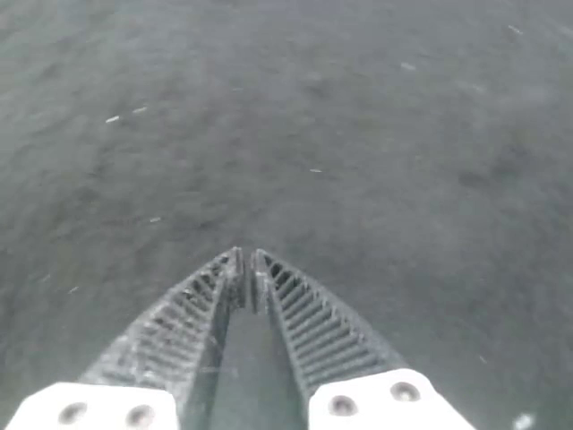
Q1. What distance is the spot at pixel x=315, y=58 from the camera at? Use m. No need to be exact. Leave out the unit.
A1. 0.17

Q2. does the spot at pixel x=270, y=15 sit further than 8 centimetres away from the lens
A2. Yes.

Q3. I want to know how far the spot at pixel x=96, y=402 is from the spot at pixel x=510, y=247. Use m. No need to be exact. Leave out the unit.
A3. 0.15

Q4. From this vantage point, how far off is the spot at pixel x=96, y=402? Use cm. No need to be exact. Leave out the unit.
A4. 7

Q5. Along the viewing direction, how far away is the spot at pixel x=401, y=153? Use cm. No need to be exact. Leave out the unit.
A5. 16

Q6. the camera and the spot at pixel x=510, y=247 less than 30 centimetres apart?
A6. Yes.

